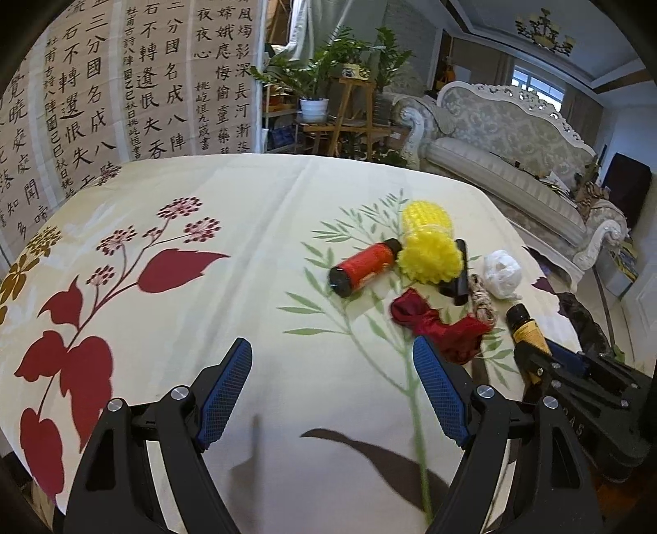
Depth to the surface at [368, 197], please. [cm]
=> Roughly 30.0 cm from the viewpoint.
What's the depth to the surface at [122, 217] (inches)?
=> Its depth is about 9.1 in.
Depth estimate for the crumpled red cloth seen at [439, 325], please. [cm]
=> Close to 14.6 cm.
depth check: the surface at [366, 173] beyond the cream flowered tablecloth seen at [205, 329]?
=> Yes
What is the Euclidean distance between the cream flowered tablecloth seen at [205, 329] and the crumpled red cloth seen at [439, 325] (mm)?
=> They're about 151 mm apart.
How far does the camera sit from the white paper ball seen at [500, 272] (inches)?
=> 7.1 in.
